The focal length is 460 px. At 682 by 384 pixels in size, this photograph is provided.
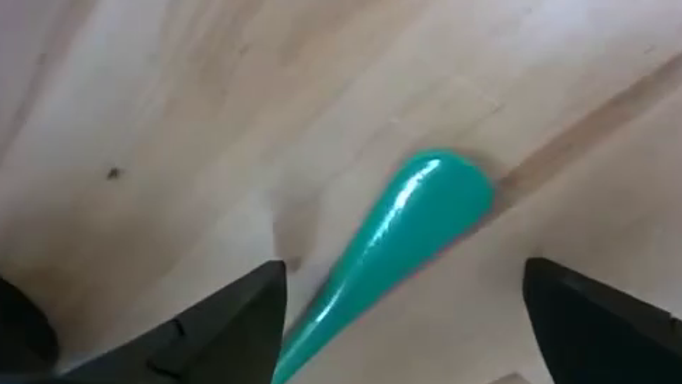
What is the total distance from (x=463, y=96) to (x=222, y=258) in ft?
0.22

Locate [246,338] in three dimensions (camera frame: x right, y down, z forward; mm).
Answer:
(-16, 26, 81)

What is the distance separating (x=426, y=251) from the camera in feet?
0.32

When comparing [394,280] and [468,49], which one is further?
[394,280]

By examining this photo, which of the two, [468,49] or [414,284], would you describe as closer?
[468,49]

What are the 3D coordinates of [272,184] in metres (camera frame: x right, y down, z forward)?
(-0.015, -0.001, 0.099)

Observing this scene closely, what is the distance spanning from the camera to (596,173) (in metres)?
0.09

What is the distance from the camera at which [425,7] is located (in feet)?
0.26

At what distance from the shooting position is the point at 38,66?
0.300 feet

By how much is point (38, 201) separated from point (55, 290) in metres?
0.03

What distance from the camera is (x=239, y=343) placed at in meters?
0.08

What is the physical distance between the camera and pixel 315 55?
8.5 cm

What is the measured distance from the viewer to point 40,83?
93mm

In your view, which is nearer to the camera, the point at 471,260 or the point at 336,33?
the point at 336,33

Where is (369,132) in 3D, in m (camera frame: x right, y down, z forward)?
(0.006, -0.012, 0.091)

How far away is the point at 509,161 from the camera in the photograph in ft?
0.30

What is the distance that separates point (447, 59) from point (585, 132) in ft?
0.10

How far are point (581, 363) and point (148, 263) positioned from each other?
0.323ft

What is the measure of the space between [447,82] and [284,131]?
3.3 cm

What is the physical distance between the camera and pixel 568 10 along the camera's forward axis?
3.00 inches
